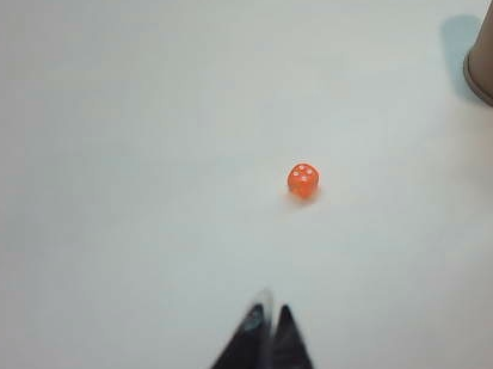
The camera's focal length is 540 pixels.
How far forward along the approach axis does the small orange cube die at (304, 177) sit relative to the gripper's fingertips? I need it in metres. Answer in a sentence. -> The approach depth from the fingertips to the small orange cube die at (304, 177) is about 0.145 metres.
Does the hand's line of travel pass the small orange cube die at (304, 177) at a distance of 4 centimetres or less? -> no
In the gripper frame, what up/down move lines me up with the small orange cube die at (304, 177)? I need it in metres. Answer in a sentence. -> The gripper's vertical error to the small orange cube die at (304, 177), expressed in its own frame, is 0.073 metres down.
